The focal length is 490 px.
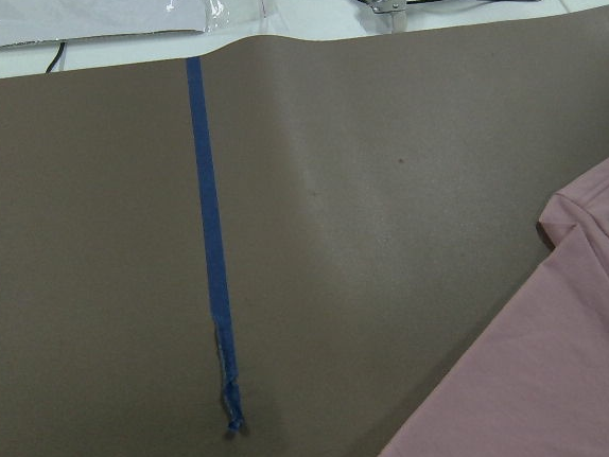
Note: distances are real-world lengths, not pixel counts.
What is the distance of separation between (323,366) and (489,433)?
83 millimetres

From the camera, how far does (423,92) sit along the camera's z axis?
1.114ft

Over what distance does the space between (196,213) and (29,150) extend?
119 millimetres

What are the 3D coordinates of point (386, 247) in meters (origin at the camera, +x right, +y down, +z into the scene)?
(0.046, 0.011, 0.278)

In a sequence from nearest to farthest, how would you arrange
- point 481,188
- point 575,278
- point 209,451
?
point 209,451 < point 575,278 < point 481,188

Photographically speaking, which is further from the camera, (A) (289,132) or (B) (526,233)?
(A) (289,132)

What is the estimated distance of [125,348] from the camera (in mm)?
247

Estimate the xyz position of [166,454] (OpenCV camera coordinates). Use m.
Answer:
(-0.063, 0.102, 0.222)

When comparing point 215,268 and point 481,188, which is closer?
point 215,268

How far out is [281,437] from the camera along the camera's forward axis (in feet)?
0.74

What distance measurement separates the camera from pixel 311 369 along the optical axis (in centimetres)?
24.2

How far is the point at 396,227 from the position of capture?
0.28 metres

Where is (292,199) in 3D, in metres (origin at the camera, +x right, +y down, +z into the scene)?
(-0.007, -0.017, 0.293)

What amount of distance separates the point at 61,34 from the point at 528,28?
44.6 centimetres

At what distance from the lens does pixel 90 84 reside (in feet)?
1.11

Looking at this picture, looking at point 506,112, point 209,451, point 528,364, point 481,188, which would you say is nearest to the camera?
point 209,451

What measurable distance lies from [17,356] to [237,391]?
11.1cm

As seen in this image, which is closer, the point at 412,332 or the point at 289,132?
the point at 412,332

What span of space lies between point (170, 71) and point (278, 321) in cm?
19.8

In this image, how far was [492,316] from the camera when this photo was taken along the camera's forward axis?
25.8 cm

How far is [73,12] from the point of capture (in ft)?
1.74

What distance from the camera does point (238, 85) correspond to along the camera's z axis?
1.109 feet

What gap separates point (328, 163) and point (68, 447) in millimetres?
204
